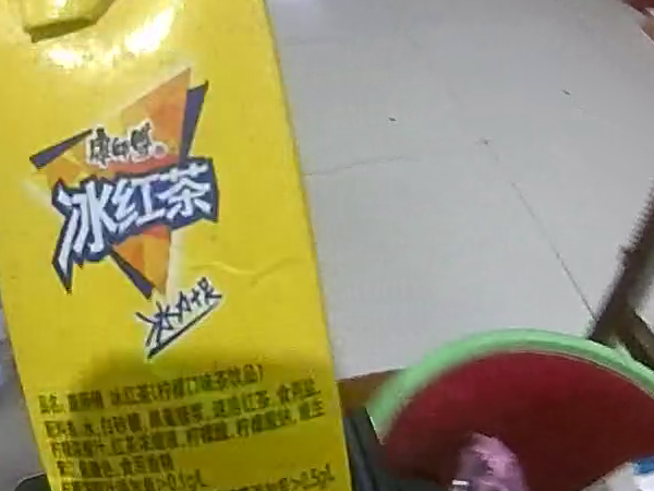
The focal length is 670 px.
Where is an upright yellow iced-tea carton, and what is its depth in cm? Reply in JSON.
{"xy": [166, 248], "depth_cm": 7.1}
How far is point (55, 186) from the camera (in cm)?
7.0
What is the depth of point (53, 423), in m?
0.07
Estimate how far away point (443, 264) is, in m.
1.28
